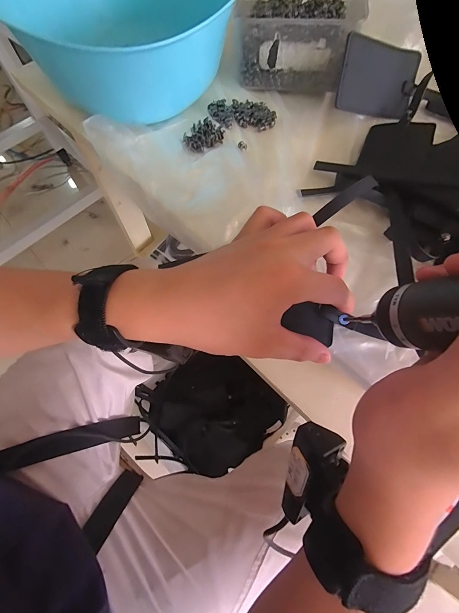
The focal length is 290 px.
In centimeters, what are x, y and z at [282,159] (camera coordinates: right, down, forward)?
(5.5, -15.3, 30.2)

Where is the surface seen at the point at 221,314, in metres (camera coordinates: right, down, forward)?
(-0.005, 0.005, 0.179)

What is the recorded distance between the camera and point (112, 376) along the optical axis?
0.450m

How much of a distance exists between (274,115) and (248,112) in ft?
0.096

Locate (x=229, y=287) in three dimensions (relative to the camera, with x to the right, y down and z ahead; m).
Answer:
(0.000, -0.011, 0.178)

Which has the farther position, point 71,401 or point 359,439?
point 71,401

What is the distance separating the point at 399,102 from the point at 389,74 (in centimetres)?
3.1

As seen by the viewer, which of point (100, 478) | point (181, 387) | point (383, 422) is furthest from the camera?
point (181, 387)

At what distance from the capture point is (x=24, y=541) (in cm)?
28.3

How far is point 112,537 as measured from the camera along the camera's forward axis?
0.347m

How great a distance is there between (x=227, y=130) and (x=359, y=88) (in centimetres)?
14.4

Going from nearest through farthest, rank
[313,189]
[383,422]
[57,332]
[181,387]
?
[383,422]
[57,332]
[313,189]
[181,387]

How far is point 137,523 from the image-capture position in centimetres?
36.9

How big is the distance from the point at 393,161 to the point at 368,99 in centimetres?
8.5

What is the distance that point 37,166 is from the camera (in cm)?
126.7

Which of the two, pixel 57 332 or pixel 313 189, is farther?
pixel 313 189

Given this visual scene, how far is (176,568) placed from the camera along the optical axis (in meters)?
0.335

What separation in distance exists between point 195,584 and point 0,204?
150.3 cm

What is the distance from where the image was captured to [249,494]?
39.9 cm

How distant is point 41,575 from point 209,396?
475 mm

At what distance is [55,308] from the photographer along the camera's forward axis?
194 millimetres

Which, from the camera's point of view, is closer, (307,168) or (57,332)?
(57,332)

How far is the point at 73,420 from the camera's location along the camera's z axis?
410 mm
